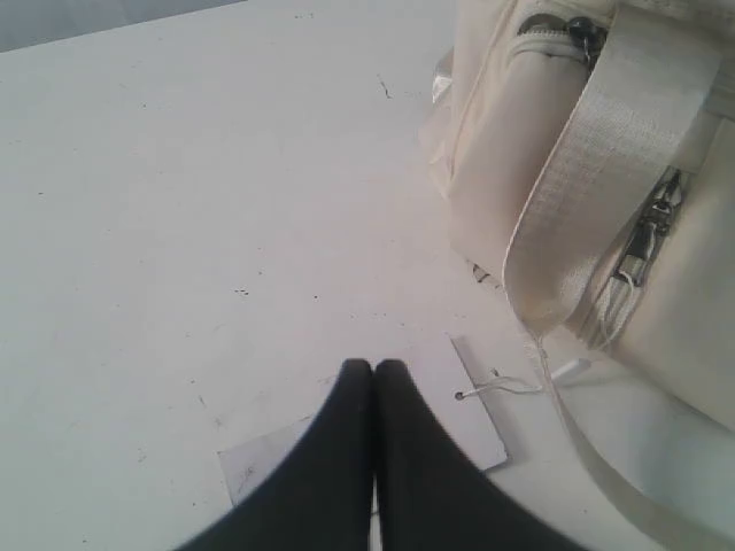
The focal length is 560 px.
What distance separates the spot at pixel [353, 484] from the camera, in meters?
0.073 m
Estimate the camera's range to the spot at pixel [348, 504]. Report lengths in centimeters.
6.8 cm
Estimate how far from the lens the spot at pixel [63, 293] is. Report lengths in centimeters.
31.2 cm
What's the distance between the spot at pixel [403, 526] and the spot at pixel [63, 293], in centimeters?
30.1 cm
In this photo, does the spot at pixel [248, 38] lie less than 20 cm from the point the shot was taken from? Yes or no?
No
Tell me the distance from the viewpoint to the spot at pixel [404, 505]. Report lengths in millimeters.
68 mm
